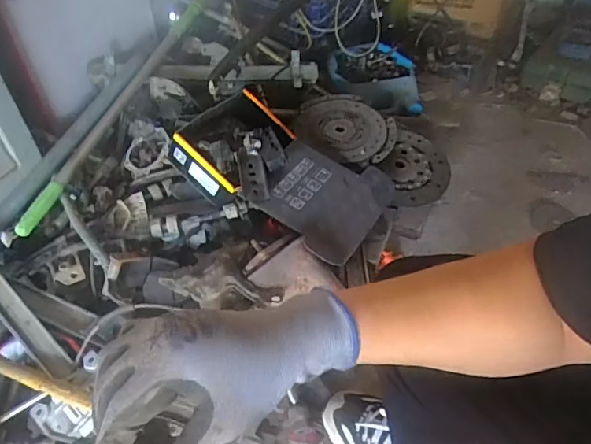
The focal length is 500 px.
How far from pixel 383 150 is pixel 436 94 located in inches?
17.14

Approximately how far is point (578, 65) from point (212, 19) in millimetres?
998

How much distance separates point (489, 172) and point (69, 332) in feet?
3.251

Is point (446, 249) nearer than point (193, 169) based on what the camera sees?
No

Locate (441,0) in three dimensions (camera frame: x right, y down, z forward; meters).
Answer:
(0.446, -0.679, 1.544)

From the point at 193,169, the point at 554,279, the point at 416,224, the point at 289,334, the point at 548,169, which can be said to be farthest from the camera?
the point at 548,169

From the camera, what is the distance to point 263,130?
1001mm

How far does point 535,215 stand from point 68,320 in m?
0.986

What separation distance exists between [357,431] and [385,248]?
39.0 cm

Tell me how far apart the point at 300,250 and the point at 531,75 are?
3.331 feet

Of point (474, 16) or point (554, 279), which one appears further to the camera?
point (474, 16)

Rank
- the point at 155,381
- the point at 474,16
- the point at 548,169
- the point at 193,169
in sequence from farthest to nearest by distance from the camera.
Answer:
the point at 474,16, the point at 548,169, the point at 193,169, the point at 155,381

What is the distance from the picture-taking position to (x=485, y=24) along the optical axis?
1.522 metres

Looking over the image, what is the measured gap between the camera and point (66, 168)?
3.415 feet

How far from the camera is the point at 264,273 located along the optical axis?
0.860 meters

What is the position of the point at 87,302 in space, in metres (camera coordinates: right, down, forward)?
(-0.375, 0.146, 0.908)

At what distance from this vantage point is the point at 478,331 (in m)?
0.341

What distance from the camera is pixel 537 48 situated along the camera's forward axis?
1.566 m

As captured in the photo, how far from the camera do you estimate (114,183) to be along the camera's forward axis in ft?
3.421

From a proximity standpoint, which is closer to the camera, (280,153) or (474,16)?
(280,153)

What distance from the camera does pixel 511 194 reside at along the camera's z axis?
1.184 meters

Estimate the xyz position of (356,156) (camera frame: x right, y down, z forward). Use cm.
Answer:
(12.7, -13.8, 105.9)

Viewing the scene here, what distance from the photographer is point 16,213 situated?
1.012m
